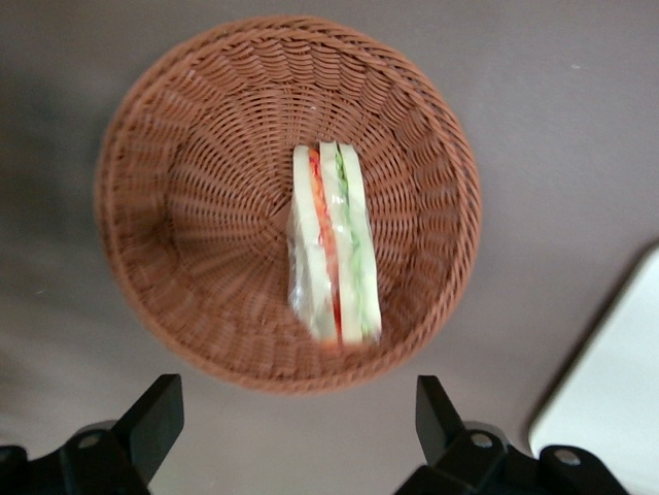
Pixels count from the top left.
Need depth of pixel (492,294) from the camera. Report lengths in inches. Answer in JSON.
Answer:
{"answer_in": 14.7}
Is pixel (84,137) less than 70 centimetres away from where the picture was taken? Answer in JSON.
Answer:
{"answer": true}
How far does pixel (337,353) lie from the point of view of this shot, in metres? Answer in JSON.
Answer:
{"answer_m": 0.356}
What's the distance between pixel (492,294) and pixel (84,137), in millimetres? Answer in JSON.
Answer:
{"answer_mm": 388}
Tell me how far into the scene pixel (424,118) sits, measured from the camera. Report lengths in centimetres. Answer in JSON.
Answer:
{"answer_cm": 28.0}
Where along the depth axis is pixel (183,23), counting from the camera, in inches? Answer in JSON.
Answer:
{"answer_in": 12.2}
